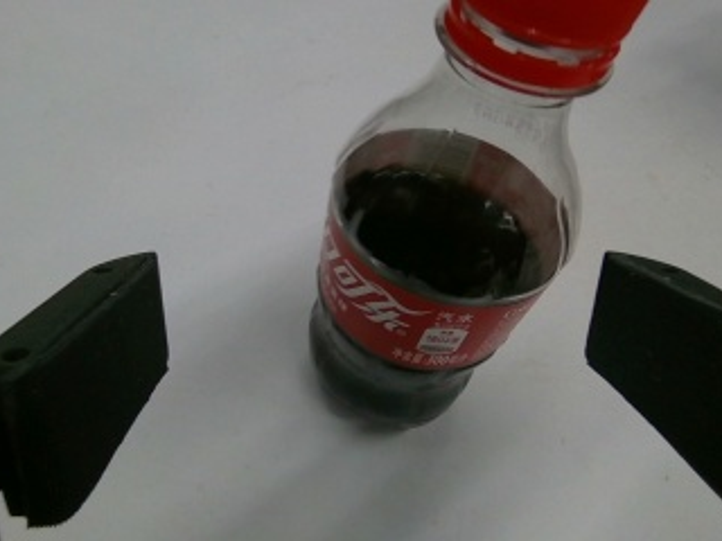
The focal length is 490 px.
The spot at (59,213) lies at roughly 22 cm from the camera.
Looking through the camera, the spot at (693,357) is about 8 cm away.
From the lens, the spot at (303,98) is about 30 cm away.
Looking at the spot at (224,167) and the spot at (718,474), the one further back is the spot at (224,167).
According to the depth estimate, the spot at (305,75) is 32 cm from the camera.
